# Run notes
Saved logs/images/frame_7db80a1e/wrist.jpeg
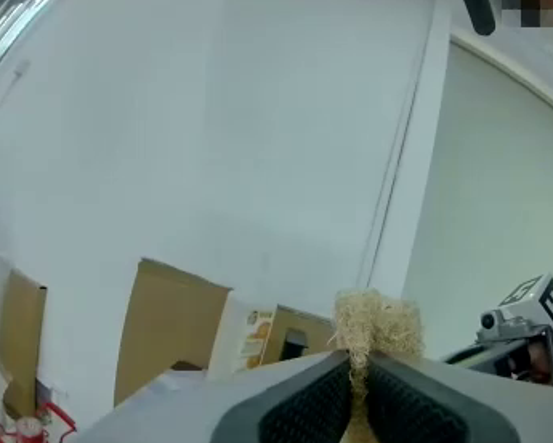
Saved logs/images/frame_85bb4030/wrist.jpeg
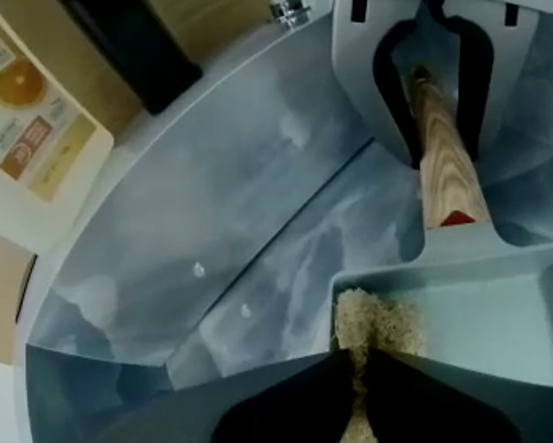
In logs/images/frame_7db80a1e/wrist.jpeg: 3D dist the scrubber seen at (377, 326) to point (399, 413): 2in.
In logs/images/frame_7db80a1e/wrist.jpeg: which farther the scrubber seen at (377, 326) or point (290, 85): Point (290, 85).
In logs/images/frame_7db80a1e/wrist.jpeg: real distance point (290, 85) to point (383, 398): 33in.
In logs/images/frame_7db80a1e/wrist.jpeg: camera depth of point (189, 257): 26in.
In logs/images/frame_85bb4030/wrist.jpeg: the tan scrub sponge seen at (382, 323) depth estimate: 4in.
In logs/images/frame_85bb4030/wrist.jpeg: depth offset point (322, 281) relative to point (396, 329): 3in.
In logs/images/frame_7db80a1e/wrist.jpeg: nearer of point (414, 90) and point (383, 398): Point (383, 398).
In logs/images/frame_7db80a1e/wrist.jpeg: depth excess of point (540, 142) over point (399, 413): 28in.
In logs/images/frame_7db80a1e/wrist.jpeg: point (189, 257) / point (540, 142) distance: 67in.
